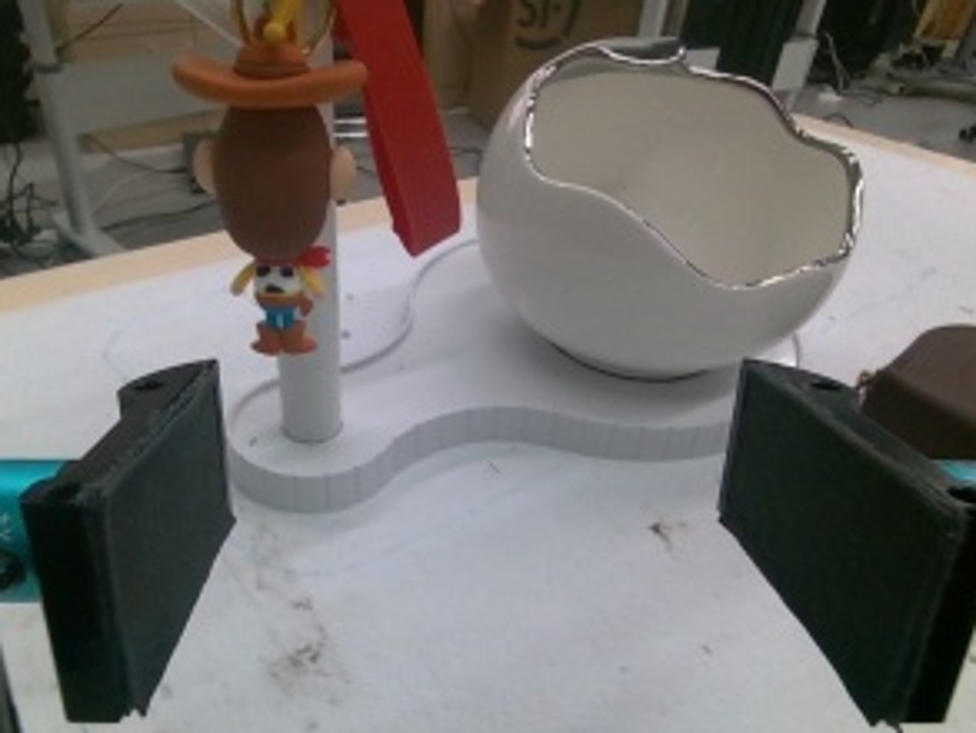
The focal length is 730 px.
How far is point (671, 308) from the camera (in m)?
0.230
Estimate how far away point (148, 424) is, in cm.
8.4
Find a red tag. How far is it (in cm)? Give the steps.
Location: (404, 124)
Opposite edges: (370, 129), (435, 112)
Apparent size = sqrt((435 - 370)^2 + (129 - 112)^2) = 67 px
Physical size ≈ 1.8 cm
Distance = focal length * physical size / apparent size = 730 * 1.8 / 67 = 19.6 cm
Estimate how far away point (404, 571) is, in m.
0.216
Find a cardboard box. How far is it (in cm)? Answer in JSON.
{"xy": [524, 48], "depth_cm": 243.9}
